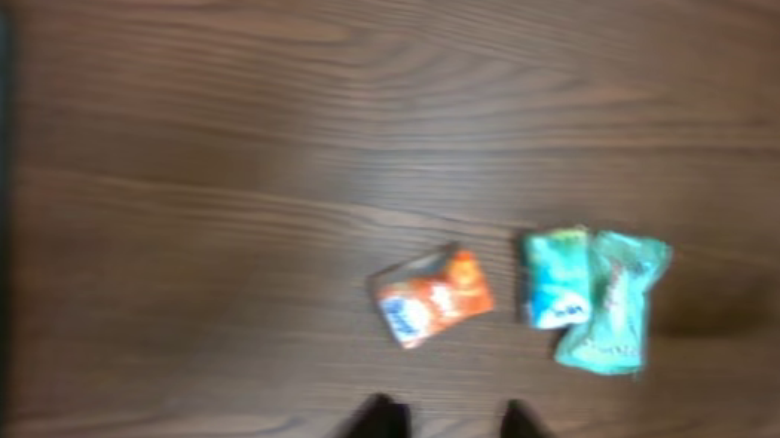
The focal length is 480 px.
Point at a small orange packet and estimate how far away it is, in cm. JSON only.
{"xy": [431, 291], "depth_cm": 33.7}
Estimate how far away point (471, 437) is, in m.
0.395
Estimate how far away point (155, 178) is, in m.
0.318
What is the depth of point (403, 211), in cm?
36.0
